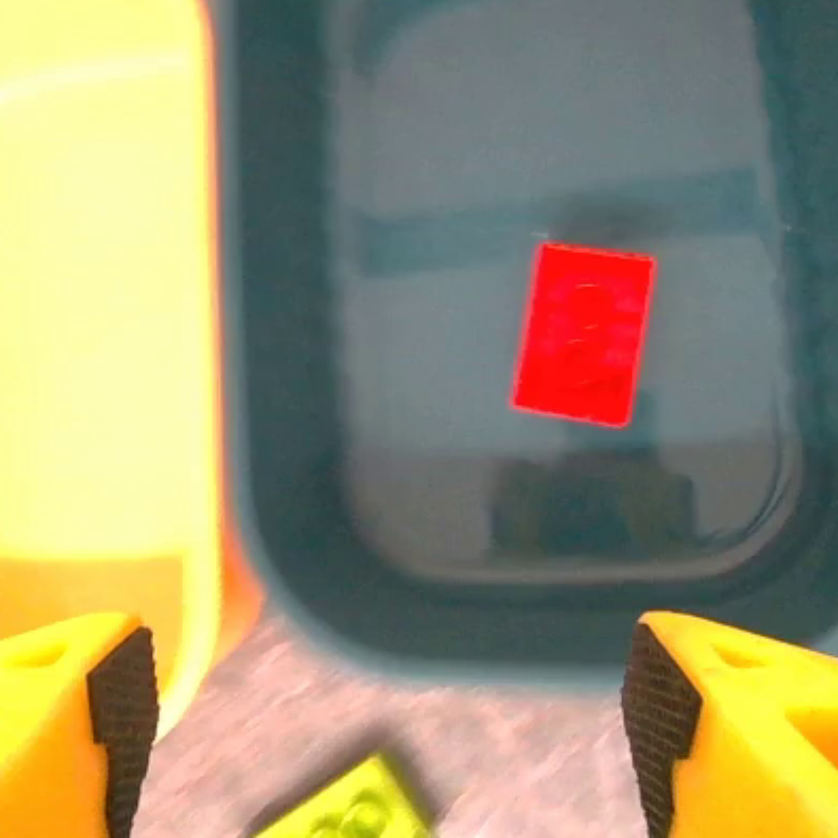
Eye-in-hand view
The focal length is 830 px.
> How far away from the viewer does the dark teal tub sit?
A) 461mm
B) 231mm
B
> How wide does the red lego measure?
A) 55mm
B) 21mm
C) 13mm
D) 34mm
D
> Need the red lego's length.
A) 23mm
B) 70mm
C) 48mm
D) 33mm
C
